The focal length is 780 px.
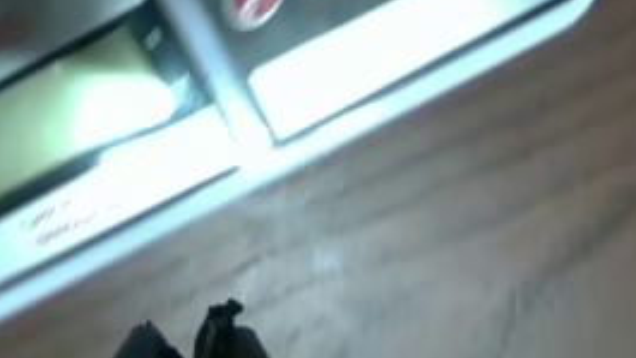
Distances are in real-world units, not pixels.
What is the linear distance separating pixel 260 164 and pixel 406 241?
0.152 feet

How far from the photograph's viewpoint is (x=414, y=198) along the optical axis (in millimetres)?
181

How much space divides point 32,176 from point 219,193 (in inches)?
1.44

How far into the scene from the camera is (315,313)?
18.6cm

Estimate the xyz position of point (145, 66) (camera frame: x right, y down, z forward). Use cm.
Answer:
(-3.2, -2.1, 13.8)

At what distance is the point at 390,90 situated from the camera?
155 millimetres

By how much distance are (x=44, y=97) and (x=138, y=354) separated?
69mm

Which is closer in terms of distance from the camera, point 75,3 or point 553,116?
point 75,3

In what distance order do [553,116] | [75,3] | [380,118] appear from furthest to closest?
[553,116]
[380,118]
[75,3]

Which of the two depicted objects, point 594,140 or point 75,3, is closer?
point 75,3

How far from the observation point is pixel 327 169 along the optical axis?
0.174 m

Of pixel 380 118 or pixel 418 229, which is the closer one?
pixel 380 118

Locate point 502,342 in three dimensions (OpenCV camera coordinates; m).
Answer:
(0.043, 0.038, 0.201)

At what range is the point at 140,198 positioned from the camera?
5.93 inches

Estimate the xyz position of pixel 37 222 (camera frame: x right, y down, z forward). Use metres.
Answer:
(-0.054, 0.009, 0.147)

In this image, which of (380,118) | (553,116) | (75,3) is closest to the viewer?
(75,3)

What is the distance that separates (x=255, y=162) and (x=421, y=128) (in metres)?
0.041

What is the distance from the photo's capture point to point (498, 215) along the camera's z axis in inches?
7.38

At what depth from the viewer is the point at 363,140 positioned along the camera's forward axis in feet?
0.567

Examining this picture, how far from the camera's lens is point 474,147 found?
0.590 ft

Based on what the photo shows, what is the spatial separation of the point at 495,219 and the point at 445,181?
16 millimetres

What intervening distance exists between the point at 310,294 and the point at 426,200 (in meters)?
0.034

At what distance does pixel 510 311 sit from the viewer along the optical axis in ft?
0.649
